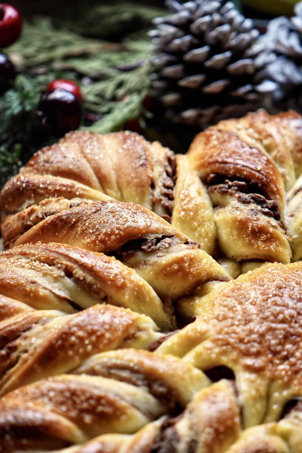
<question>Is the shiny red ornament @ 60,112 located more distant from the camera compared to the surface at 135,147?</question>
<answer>yes</answer>
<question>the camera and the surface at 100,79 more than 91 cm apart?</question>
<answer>no</answer>
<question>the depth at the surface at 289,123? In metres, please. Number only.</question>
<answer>0.326</answer>
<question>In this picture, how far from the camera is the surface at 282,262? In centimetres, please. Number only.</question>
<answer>28.3</answer>
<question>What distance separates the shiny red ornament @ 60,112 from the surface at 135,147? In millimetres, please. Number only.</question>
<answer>74</answer>
